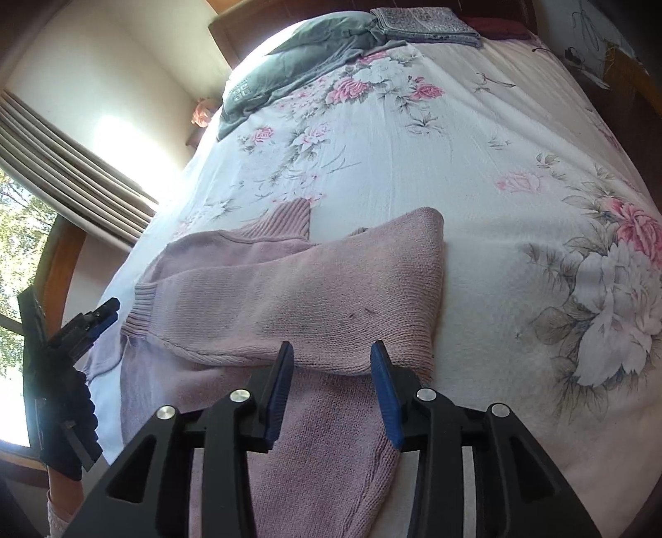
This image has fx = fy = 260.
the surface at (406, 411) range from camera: 0.07 metres.
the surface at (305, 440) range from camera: 0.15 metres.
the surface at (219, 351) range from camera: 0.20 metres.
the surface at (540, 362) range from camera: 0.12 metres.
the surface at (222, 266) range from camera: 0.29 metres.
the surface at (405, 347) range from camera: 0.14 metres.
